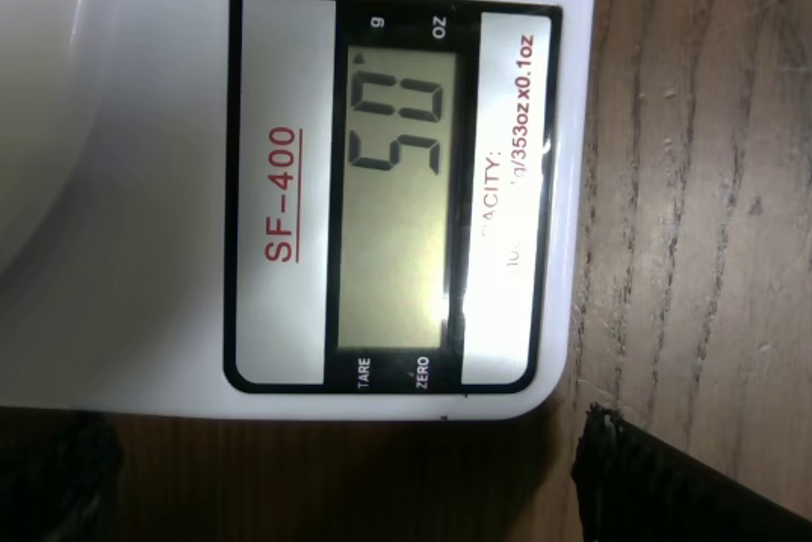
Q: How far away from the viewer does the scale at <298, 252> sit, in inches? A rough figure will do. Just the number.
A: 3
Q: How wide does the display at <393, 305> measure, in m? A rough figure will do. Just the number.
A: 0.02
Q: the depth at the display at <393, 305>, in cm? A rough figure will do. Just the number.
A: 9
